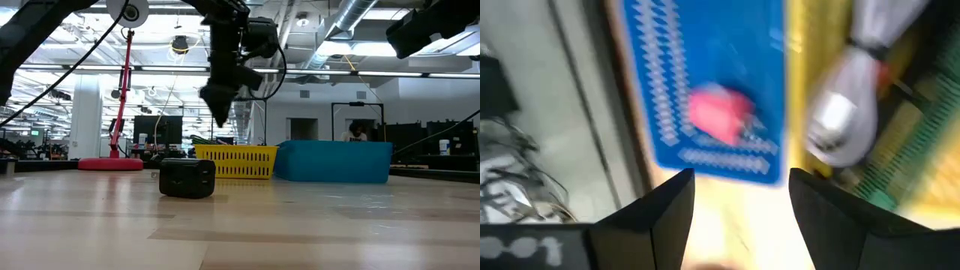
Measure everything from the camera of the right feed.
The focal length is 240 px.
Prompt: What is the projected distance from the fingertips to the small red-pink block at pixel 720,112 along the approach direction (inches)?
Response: 3.6in

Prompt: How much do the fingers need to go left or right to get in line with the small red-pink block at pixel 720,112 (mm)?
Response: left 11mm

